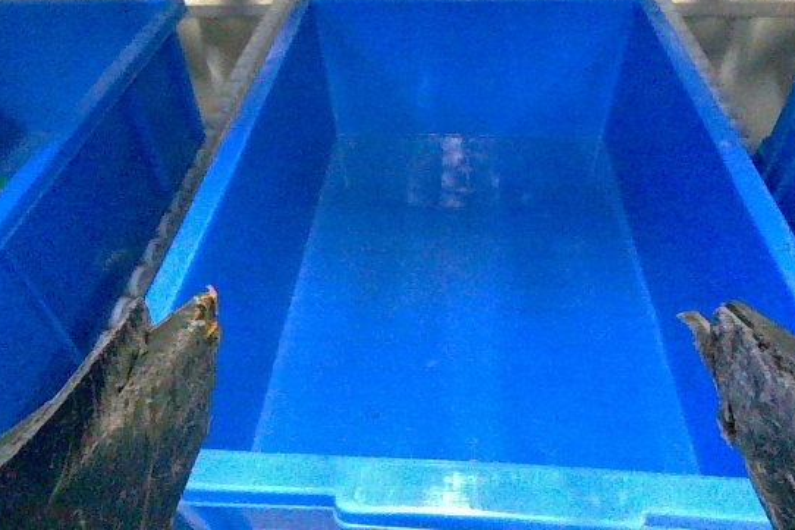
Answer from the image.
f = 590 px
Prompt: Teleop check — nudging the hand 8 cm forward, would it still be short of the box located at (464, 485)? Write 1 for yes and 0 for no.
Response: 0

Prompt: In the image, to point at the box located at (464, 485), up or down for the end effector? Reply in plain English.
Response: Head down to aim at the box located at (464, 485).

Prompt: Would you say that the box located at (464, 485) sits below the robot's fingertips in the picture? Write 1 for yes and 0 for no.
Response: 1.

